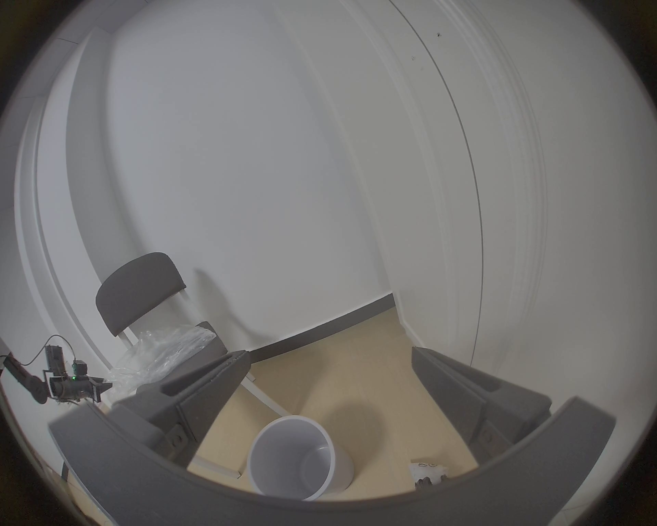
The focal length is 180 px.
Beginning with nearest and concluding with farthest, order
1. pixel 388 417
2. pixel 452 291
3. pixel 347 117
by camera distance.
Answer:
pixel 452 291 → pixel 347 117 → pixel 388 417

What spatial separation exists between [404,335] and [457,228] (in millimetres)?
672

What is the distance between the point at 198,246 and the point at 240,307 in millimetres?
347

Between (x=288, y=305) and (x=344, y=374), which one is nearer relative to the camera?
(x=344, y=374)

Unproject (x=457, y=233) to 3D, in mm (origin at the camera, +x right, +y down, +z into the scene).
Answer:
(171, -40, 202)

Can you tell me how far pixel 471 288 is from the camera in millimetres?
211

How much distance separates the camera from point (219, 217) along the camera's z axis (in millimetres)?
662

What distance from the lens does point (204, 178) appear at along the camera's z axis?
1.954 ft

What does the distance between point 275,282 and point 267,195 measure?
1.253 feet

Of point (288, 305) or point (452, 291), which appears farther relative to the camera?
point (288, 305)

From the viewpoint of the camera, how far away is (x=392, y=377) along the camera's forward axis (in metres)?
0.582

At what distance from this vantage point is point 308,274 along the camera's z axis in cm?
80.1

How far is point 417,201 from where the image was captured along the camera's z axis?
261mm

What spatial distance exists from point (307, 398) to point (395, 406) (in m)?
0.356

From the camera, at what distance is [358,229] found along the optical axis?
76.6cm

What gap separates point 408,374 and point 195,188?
3.711ft

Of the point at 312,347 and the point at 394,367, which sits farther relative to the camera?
the point at 312,347

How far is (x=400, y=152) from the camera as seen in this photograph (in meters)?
0.240

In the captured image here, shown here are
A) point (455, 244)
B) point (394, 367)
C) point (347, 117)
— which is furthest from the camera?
point (394, 367)

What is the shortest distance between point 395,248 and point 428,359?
40.3 centimetres

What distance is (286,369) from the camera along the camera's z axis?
2.647 ft

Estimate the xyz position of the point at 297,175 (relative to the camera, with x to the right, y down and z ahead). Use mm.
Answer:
(-126, -351, 658)

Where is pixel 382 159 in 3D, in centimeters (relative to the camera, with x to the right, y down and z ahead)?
(10.3, -19.8, 30.1)
